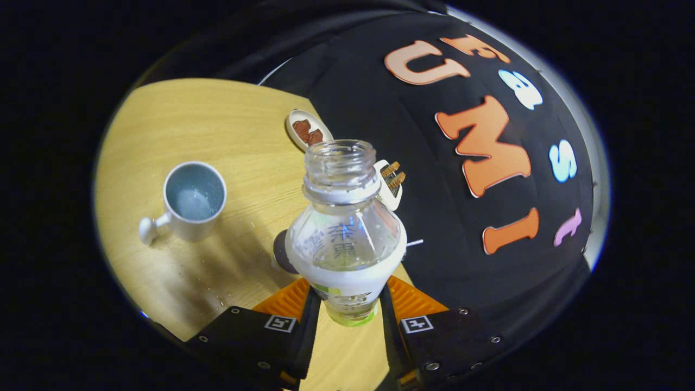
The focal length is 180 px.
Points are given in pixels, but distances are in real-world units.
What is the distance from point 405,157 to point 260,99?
0.600 m

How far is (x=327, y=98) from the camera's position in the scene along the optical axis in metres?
0.671

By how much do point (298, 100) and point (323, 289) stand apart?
90.7 cm

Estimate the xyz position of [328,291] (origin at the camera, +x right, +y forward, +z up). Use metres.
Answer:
(-0.013, 0.084, -0.055)

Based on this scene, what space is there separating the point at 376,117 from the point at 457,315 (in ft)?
2.346

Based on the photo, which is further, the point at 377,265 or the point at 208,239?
the point at 208,239

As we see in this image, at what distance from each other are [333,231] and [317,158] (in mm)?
35

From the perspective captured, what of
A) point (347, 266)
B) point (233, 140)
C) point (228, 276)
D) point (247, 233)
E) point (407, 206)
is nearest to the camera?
point (347, 266)

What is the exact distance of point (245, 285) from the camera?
0.712 feet

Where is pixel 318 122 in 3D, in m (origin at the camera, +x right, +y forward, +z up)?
(-0.141, 0.654, 0.377)

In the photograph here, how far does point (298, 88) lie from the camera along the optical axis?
0.703m

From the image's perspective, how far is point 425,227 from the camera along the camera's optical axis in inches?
25.86

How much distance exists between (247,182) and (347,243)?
0.330 m

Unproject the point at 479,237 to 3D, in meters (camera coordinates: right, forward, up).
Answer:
(0.513, 0.576, -0.160)

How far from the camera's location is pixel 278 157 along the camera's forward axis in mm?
425

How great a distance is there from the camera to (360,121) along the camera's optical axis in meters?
0.647

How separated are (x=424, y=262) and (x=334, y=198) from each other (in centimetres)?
76.9

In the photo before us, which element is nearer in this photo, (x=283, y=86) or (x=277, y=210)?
(x=277, y=210)

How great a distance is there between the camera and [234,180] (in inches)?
11.50

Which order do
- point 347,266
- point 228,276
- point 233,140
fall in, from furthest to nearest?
point 233,140 > point 228,276 > point 347,266

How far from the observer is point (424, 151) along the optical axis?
0.585m

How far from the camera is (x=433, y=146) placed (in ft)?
1.855

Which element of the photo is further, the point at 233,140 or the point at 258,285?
the point at 233,140
